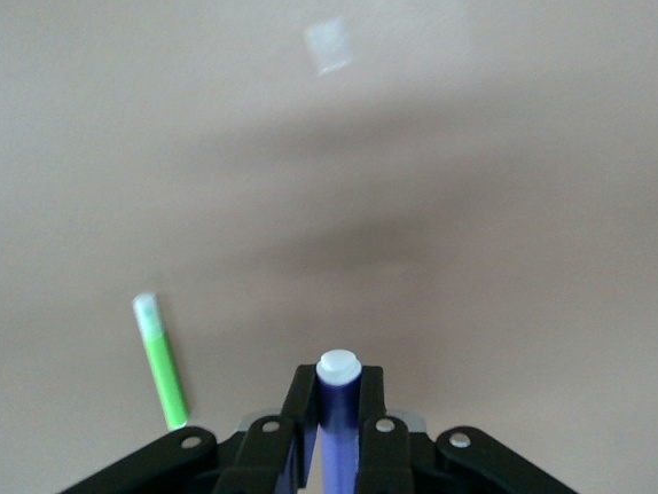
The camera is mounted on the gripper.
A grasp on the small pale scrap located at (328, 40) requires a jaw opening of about 27 mm.
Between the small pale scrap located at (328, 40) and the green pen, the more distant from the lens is the green pen.
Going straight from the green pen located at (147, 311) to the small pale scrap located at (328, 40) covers 254 mm.
